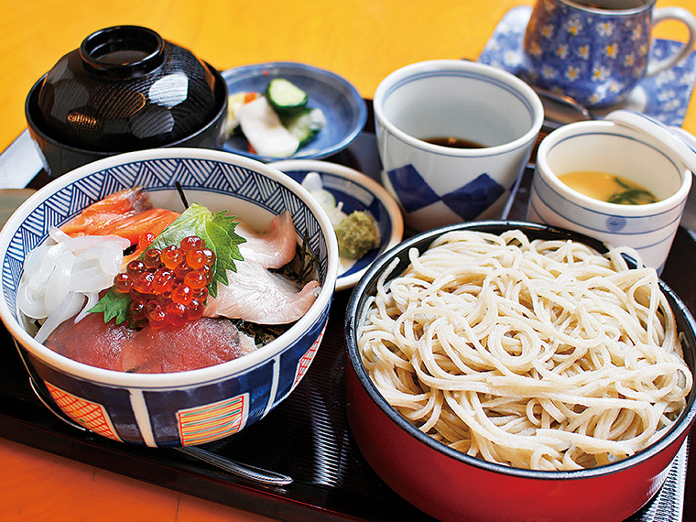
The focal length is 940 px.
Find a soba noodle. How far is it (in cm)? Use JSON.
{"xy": [526, 349], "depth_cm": 40.2}
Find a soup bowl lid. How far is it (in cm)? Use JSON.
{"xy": [124, 93], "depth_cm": 44.2}
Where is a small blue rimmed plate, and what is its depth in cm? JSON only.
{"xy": [318, 96], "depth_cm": 62.2}
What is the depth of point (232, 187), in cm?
42.6
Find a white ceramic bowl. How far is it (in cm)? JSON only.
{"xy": [462, 118], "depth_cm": 54.6}
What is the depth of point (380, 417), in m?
0.372
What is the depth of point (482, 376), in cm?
39.1
